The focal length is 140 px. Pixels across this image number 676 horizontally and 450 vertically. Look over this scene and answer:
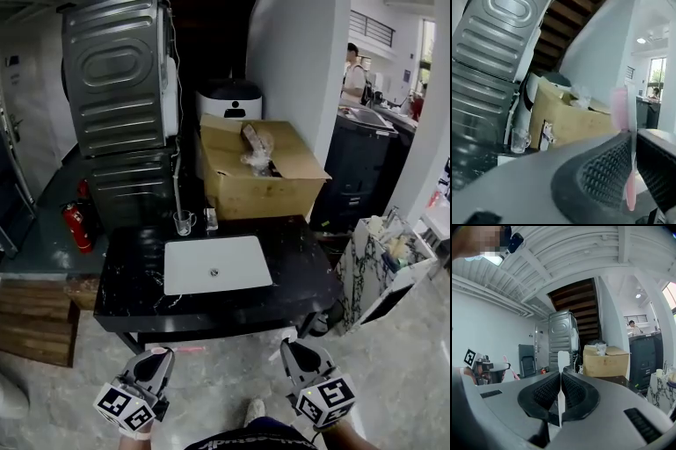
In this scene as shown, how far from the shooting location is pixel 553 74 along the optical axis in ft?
5.69

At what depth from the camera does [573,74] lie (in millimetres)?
2153

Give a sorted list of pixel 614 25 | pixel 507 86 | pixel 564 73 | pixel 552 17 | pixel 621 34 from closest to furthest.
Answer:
pixel 507 86
pixel 621 34
pixel 614 25
pixel 552 17
pixel 564 73

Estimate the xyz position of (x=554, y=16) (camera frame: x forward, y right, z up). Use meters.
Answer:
(1.862, -0.244, 1.362)

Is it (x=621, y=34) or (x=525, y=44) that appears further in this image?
(x=621, y=34)

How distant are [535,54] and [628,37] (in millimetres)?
1791

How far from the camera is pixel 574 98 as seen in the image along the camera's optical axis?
52.13 inches

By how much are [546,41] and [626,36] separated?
1463mm

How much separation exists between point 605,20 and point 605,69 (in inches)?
31.26

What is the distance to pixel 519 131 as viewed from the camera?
782 millimetres

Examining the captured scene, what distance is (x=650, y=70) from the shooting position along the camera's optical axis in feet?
10.91

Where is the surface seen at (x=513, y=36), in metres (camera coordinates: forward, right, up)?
(0.907, -0.368, 0.464)

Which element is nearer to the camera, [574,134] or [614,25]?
[574,134]

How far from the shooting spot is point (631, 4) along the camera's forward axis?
3.733ft

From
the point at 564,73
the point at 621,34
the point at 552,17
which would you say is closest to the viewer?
the point at 621,34

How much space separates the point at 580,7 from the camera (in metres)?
1.65

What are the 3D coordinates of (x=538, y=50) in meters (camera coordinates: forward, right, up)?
(2.373, -0.478, 0.994)

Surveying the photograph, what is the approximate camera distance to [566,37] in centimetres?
216.1

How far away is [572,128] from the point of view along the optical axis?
2.955ft

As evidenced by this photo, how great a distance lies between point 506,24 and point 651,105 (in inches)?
71.14

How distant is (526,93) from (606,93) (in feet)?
2.97

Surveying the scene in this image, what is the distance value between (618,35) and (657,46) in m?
2.38
